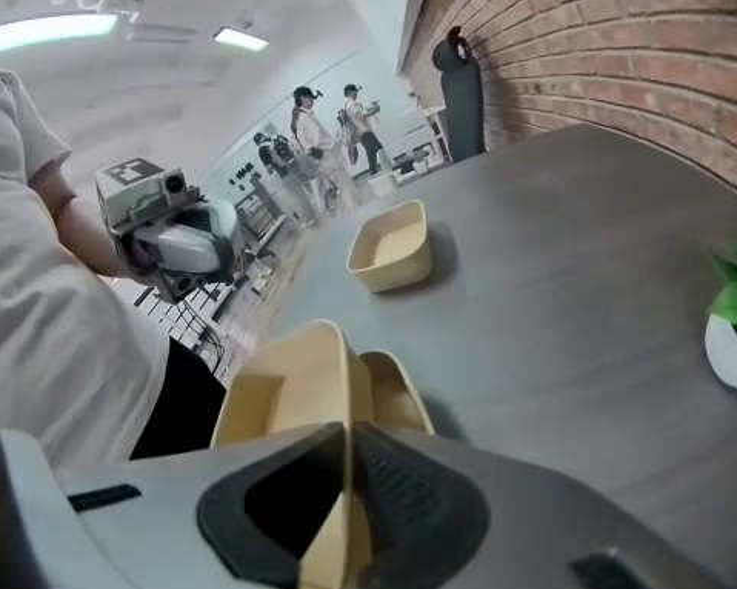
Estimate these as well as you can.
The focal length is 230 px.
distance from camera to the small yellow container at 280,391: 185 mm
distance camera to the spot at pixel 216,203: 200 mm
